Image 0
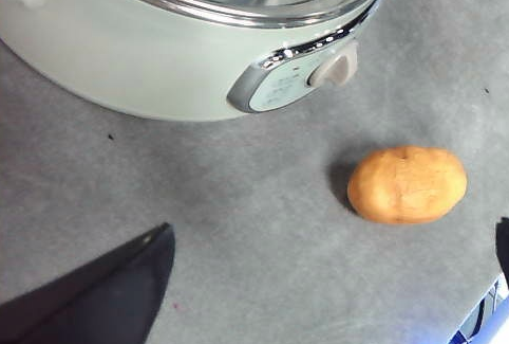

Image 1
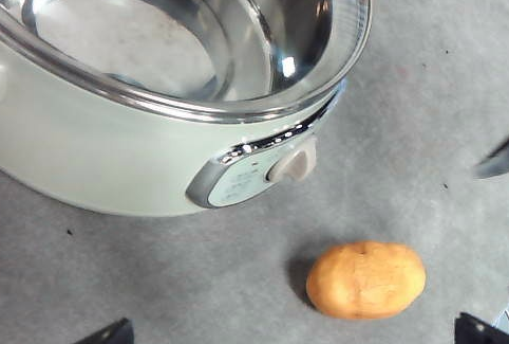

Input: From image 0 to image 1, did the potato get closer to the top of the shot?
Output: No
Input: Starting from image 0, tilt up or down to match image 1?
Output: Up
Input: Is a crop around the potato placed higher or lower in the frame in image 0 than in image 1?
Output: Higher
